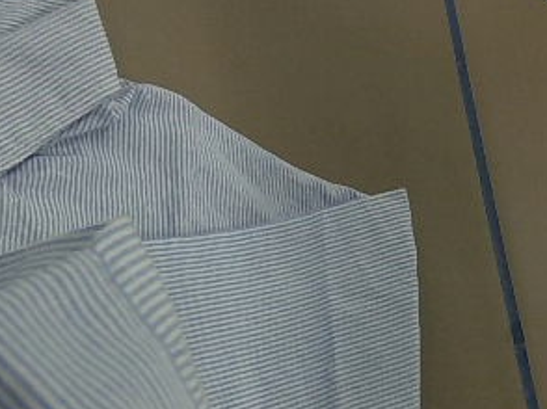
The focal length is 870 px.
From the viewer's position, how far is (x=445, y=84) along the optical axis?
1.880 feet

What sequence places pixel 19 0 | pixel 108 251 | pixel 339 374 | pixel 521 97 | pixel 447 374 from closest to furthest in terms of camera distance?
pixel 108 251 → pixel 19 0 → pixel 339 374 → pixel 447 374 → pixel 521 97

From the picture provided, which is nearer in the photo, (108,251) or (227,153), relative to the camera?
(108,251)

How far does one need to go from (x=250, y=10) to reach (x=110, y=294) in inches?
12.13

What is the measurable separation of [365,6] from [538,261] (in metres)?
0.196

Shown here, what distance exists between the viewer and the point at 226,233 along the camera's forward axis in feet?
1.367

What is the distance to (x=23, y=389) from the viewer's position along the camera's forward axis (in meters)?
0.185

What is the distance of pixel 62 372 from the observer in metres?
0.189

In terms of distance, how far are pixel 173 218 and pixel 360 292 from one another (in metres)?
0.103

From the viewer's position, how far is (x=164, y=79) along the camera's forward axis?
1.417 feet

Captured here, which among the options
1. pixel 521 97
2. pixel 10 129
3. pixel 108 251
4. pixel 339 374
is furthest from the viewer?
pixel 521 97

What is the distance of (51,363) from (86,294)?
0.070 ft

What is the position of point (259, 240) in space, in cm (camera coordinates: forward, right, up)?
(42.7, -0.7, -1.8)

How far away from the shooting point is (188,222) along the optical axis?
411 mm

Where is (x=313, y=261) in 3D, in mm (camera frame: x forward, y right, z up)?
(437, 20, -29)

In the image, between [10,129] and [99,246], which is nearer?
[99,246]

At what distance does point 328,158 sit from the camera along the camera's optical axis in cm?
48.2

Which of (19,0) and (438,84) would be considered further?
(438,84)

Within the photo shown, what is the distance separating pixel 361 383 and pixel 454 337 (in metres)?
0.091

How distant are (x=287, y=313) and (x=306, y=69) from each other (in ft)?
0.490

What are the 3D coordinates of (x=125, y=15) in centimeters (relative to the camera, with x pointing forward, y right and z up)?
(43.1, -7.3, 9.3)

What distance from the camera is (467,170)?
55.4 centimetres

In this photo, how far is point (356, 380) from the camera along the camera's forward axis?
16.68 inches
